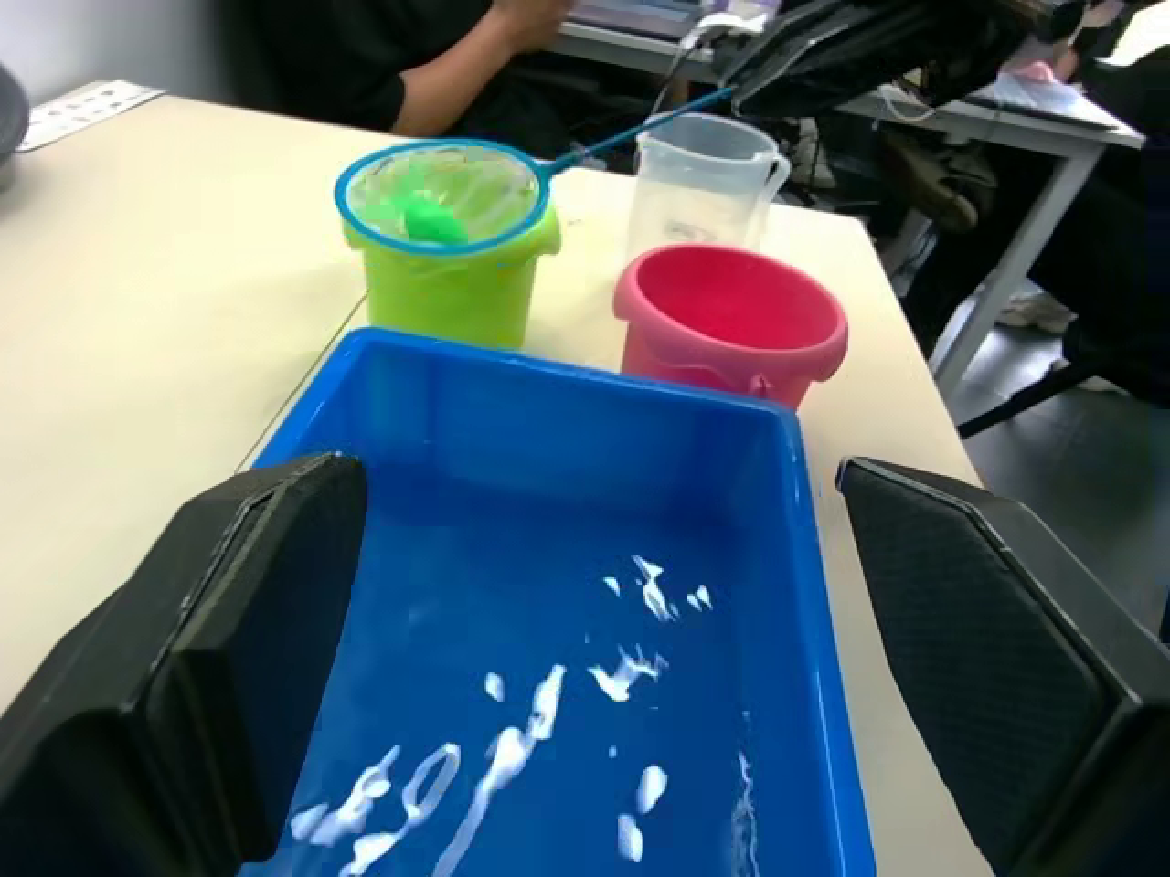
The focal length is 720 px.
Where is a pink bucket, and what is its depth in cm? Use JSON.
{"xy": [724, 318], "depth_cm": 41.5}
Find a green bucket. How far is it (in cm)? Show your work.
Pixel: (421, 273)
Opposite edges: (342, 218), (542, 255)
Apparent size = √((542 − 342)² + (255 − 218)²) = 203 px
True size ≈ 10.3 cm
Depth = focal length × true size ÷ apparent size = 720 × 10.3 ÷ 203 = 36.5 cm
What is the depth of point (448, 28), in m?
0.888
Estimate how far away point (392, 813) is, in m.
0.217
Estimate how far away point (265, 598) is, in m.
0.064
